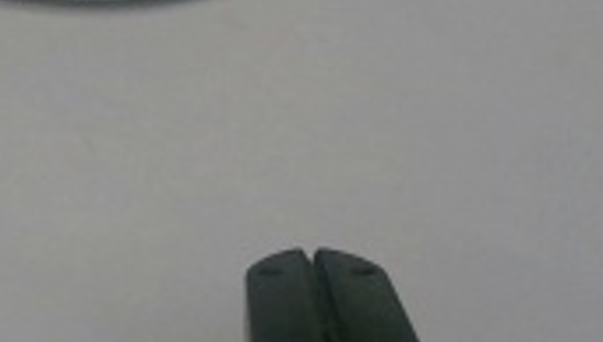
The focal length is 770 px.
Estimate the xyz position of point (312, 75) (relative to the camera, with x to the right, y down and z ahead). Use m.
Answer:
(0.002, -0.025, 0.208)

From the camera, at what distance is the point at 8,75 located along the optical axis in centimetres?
20.0

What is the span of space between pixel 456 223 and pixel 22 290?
9.5cm

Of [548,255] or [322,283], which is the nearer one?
[322,283]

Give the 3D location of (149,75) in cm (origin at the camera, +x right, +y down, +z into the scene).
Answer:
(-4.0, -2.5, 20.3)

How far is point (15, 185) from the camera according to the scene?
17.2cm

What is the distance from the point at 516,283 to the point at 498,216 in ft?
0.062

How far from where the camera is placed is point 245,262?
0.161 metres

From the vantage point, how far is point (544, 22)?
0.232 m

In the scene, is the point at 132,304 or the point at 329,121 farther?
the point at 329,121

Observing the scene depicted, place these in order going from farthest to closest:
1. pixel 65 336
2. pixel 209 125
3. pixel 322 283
1. pixel 209 125
2. pixel 65 336
3. pixel 322 283

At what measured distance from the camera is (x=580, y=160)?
19.2cm

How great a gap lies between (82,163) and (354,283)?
103 millimetres

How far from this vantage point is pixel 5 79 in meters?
0.198

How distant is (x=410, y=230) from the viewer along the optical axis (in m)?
0.171

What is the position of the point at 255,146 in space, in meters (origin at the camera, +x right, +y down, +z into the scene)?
(-0.011, -0.006, 0.187)

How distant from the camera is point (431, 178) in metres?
0.183

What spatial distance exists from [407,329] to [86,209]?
0.340 feet

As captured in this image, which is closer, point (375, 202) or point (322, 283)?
point (322, 283)

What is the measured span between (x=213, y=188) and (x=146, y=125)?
1.08 inches

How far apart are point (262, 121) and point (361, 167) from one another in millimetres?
28

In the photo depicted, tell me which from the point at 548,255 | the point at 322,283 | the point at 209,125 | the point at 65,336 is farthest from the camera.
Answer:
the point at 209,125

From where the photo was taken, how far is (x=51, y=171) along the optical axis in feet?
0.578
